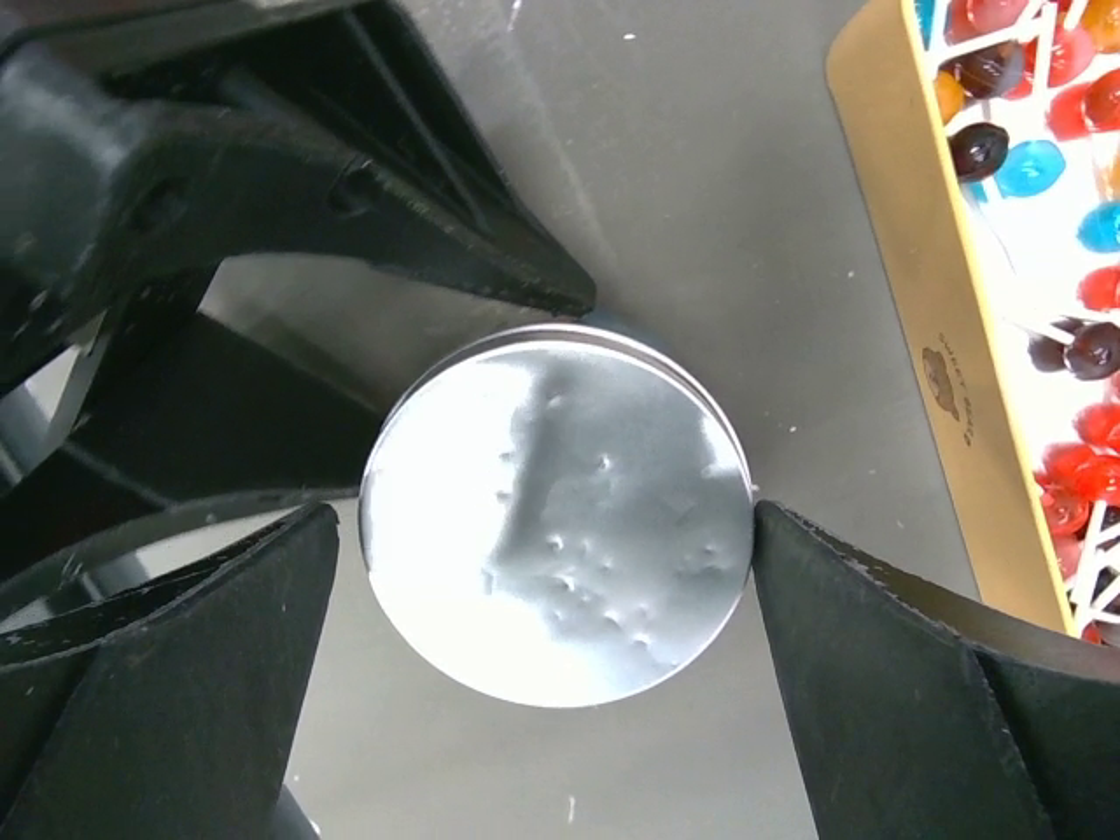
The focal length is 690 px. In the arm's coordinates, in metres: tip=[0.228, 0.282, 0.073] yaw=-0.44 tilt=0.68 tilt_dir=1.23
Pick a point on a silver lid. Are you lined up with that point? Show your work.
Silver lid: pixel (557, 511)
Spot straight below the gripper: (542, 518)
Gap right in the picture: about 0.004 m
Gap up in the picture: about 0.004 m
Picture right, in the arm's axes = (cos(yaw), sin(yaw)) = (cos(-0.44), sin(-0.44)) = (0.905, -0.426)
Picture up, in the arm's axes = (-sin(yaw), cos(yaw)) = (0.426, 0.905)
Move = gap right * picture right + gap up * picture up = 0.004 * (0.905, -0.426) + 0.004 * (0.426, 0.905) = (0.005, 0.002) m
Target = tip + move = (0.228, 0.282) + (0.005, 0.002) = (0.233, 0.284) m
Distance to move = sqrt(0.005^2 + 0.002^2) = 0.005 m
Lined up (within 0.02 m)? 0.005 < 0.02, so yes
